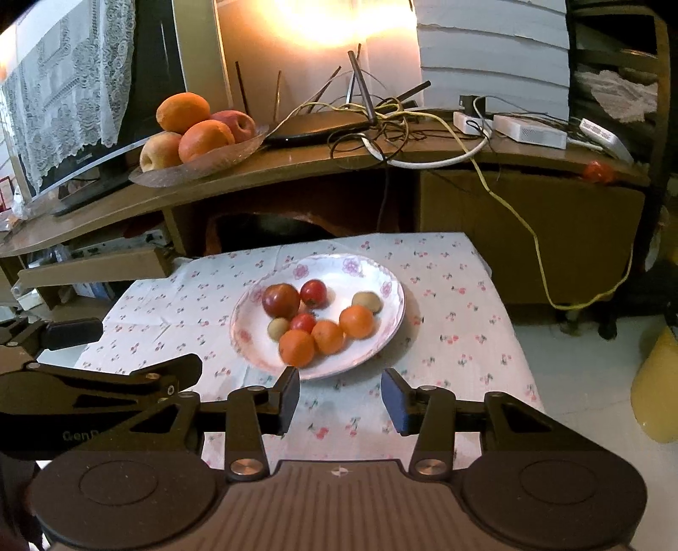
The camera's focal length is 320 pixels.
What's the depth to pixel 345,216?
Approx. 51.9 cm
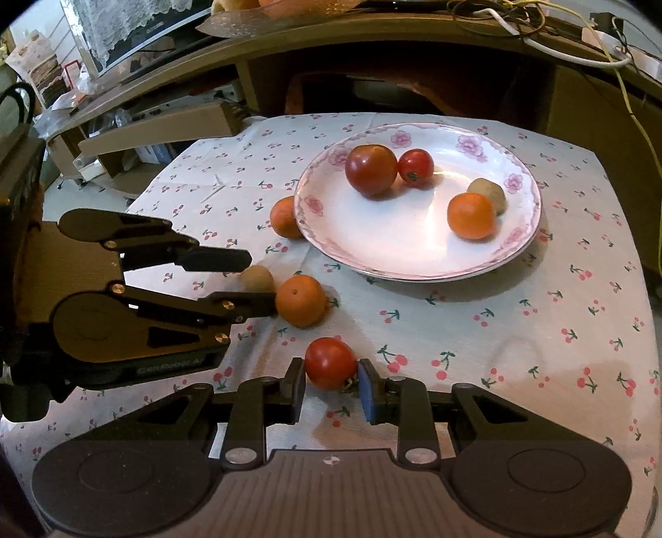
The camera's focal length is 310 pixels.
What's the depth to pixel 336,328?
Approx. 19.2 cm
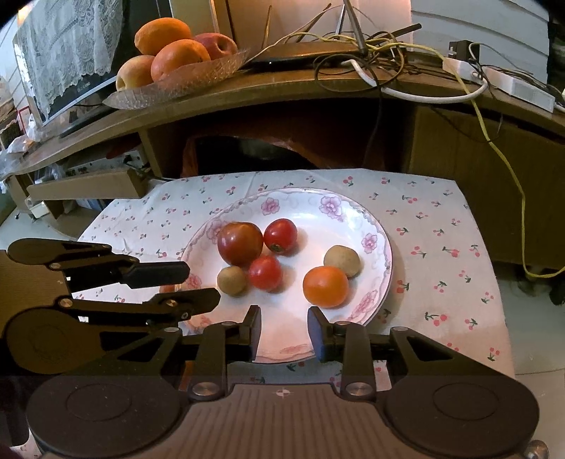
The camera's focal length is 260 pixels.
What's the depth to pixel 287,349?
Approx. 17.4 cm
